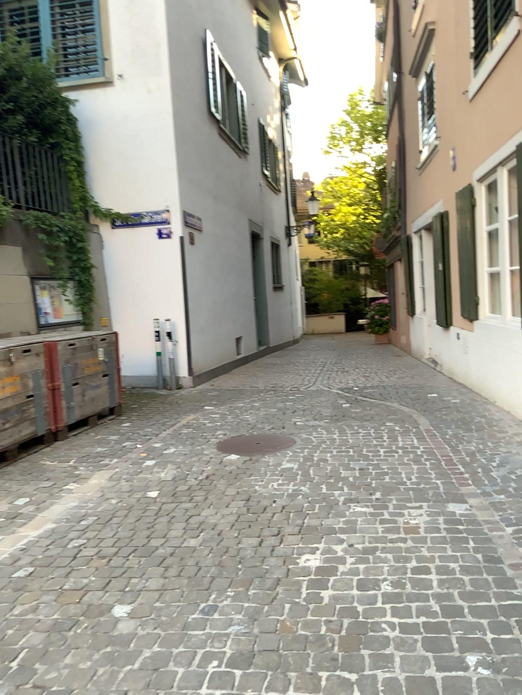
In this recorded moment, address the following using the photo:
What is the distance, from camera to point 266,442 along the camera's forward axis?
15.8 feet

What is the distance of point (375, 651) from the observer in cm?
192

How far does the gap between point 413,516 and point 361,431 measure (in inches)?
76.7

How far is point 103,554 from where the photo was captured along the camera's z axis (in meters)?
2.91

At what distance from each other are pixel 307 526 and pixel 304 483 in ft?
2.34

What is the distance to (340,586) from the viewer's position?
2359 millimetres

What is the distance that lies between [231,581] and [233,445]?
89.2 inches

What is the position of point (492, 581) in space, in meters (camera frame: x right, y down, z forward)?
(0.93, 0.96, 2.31)

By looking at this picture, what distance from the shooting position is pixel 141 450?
191 inches

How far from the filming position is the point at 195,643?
2.07 m

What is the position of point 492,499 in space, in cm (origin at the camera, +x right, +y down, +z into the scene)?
(126, 87, 314)

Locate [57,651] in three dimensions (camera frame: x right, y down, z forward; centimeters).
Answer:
(-74, 115, 212)

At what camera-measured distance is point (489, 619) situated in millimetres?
2053

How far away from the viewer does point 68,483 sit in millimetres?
4109

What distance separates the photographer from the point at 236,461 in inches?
172

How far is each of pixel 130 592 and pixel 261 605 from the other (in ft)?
1.98
